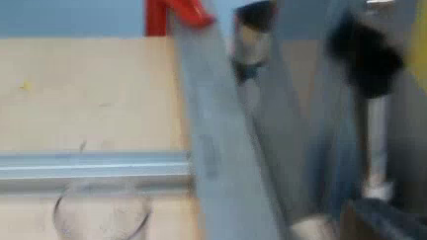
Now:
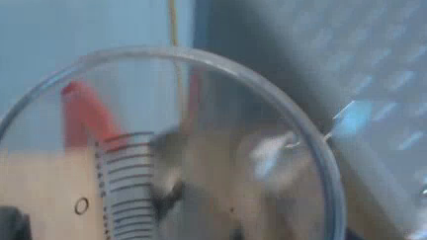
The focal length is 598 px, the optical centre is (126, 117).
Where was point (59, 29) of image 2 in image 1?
out of view
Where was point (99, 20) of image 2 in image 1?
out of view
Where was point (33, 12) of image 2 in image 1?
out of view
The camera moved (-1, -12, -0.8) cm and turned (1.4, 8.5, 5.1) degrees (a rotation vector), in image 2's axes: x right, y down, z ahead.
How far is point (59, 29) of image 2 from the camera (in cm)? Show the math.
Match in image 1: out of view, so can't triangulate
Estimated depth ≈ 111.7 cm
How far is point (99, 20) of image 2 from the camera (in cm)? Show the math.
Match in image 1: out of view, so can't triangulate
Estimated depth ≈ 112.2 cm
